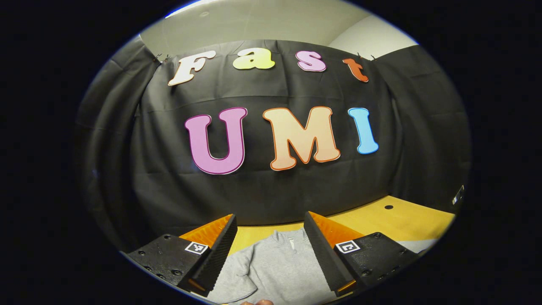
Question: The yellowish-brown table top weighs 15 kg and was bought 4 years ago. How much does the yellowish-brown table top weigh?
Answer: The table top weighs 15 kg.

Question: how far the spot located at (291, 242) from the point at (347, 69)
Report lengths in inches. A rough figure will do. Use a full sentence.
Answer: A straight line from the spot located at (291, 242) to the point at (347, 69) would be 45 inches long.

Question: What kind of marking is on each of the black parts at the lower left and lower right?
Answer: Each has a small square black-and-white marker tag.

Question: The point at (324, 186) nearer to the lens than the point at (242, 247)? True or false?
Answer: false

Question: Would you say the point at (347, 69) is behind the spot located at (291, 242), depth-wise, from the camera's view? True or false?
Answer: true

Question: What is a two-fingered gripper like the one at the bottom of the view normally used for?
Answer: It is used for grasping and moving objects.

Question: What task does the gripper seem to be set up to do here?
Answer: Handling or folding a grey garment

